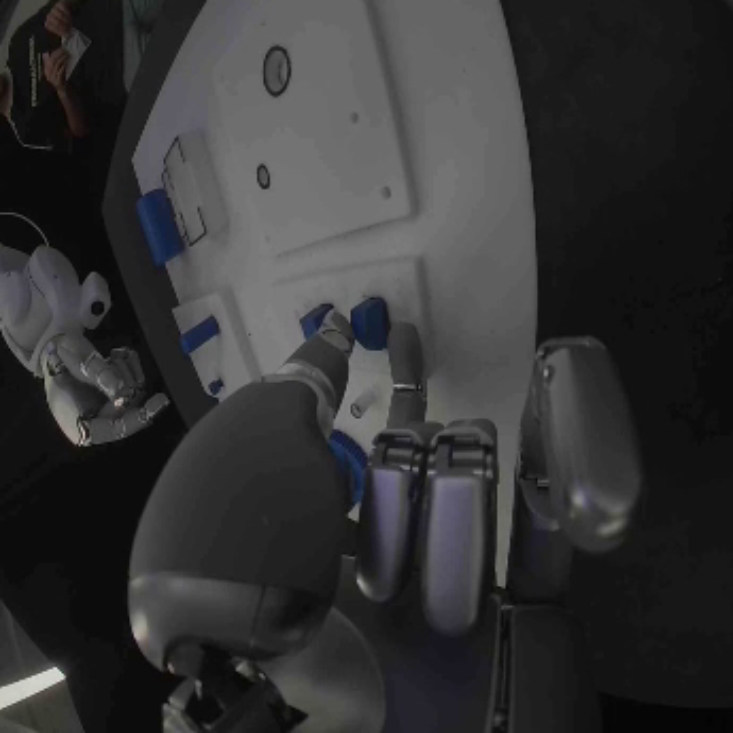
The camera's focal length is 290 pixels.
Of point column 168, row 173 and the blue pegs at column 368, row 324, nearest the camera position is the blue pegs at column 368, row 324.
The distance between the lens and point column 349, row 423 is 22.5 cm.
From the viewpoint of this photo, point column 283, row 149 is 13.9 cm away.
The depth of point column 160, row 383 is 59.8 cm.
